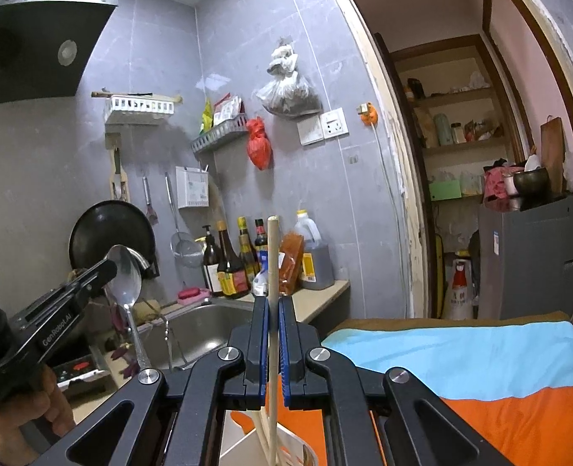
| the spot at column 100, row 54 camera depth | 24.8 in |
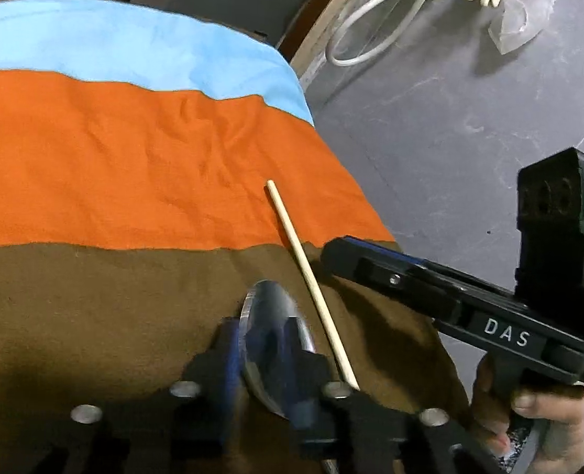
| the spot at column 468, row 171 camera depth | 25.0 in |
